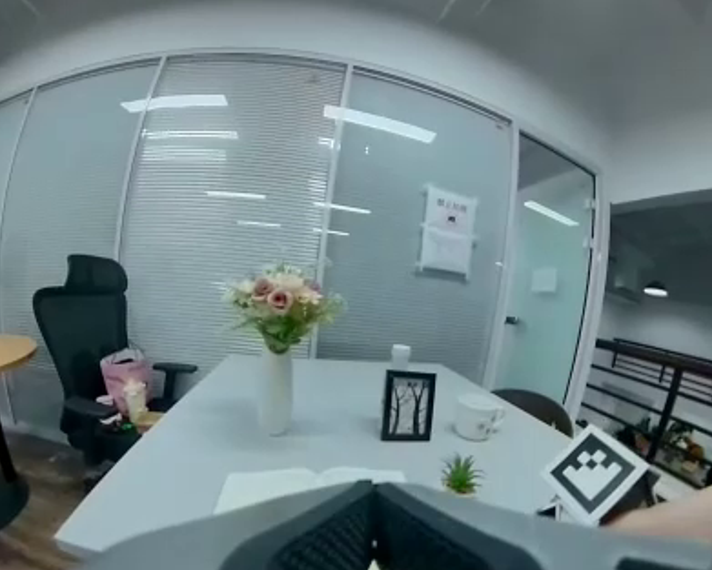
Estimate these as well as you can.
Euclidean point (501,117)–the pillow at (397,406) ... not in the image
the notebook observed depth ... 0.33 m
